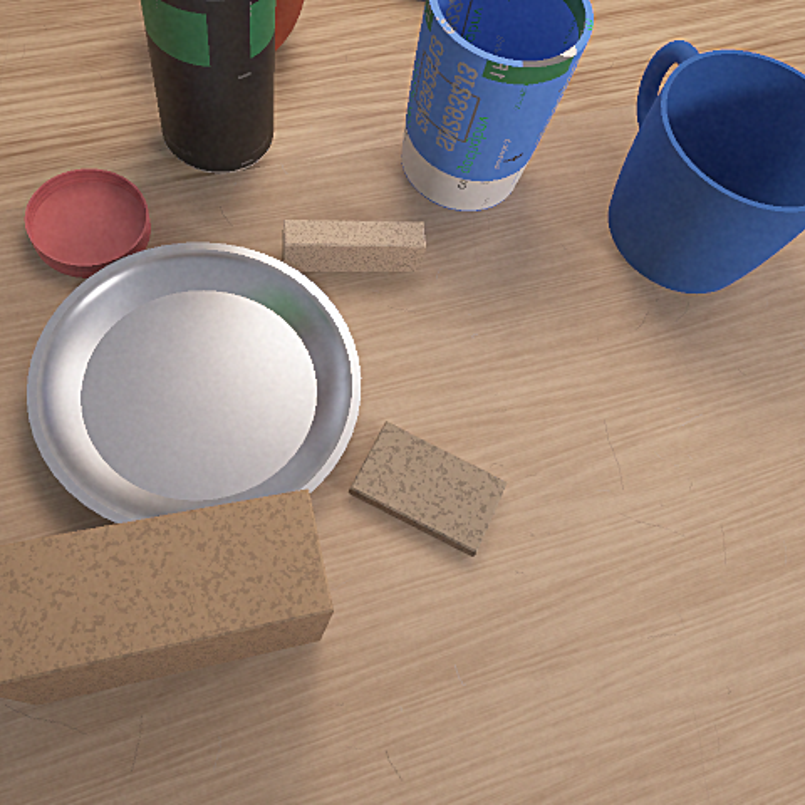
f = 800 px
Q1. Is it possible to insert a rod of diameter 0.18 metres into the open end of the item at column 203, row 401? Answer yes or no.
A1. no

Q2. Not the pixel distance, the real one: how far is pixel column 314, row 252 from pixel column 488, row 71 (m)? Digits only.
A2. 0.10

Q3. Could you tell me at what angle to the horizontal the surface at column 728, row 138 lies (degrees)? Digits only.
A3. 84

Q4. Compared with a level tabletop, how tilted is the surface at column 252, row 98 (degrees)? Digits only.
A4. 90

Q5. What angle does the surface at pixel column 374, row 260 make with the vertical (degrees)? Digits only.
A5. 0

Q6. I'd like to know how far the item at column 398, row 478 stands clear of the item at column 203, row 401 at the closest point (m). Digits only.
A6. 0.01

